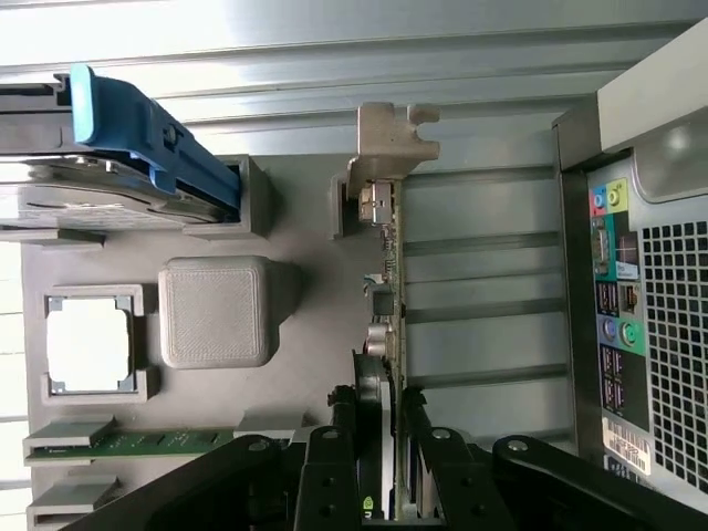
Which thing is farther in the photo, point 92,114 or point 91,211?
point 91,211

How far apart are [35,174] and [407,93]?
0.664ft

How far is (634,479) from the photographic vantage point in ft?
0.733

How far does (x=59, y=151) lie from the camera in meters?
0.099

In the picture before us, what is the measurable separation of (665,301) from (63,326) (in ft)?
0.975

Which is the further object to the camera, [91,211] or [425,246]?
[425,246]

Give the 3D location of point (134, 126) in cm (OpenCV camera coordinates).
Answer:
(-5.1, -3.4, 10.1)

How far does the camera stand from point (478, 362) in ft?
0.847

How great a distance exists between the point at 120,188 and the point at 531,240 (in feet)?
0.716

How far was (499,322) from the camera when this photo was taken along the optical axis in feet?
0.846

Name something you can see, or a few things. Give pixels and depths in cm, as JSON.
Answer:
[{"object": "gpu", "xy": [395, 278], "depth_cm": 14.8}, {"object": "grey tray", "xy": [300, 199], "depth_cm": 25.0}, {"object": "computer case", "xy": [653, 311], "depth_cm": 20.0}]

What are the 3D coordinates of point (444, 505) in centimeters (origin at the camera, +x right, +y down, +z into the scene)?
(1.6, 4.2, 7.8)

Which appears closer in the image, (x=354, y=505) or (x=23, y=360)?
(x=354, y=505)

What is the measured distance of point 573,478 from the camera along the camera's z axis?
0.088 meters

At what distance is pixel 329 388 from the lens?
252 millimetres

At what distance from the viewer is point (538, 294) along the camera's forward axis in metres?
0.258

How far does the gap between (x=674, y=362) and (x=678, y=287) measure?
34 mm

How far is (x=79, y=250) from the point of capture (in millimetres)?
246
